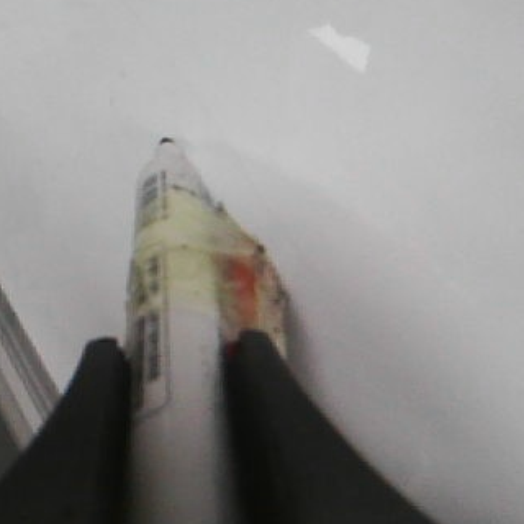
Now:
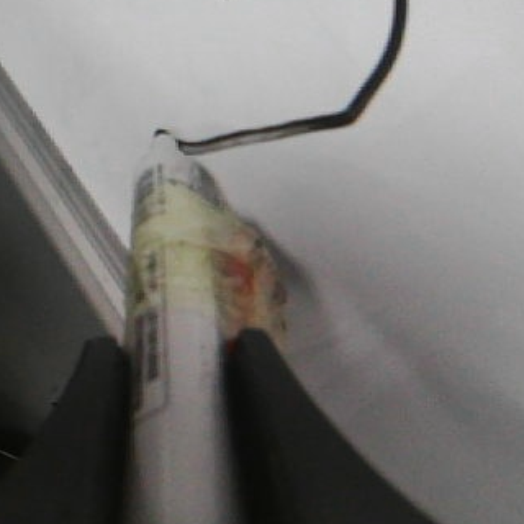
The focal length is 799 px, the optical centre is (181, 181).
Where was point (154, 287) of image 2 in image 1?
moved
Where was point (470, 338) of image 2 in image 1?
hidden
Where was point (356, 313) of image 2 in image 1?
hidden
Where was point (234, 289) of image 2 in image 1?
moved
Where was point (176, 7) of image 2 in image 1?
[112, 149]
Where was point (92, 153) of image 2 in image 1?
[24, 278]
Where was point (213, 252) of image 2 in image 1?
moved
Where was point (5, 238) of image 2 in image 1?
out of view
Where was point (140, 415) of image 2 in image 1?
on the gripper
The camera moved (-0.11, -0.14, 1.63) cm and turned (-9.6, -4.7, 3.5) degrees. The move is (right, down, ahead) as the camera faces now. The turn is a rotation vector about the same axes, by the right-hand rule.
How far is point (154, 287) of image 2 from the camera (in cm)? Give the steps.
Match in image 1: it moved, so can't triangulate
Depth ≈ 11.8 cm
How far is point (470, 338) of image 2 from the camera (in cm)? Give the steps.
Match in image 1: hidden, so can't triangulate
Depth ≈ 14.6 cm
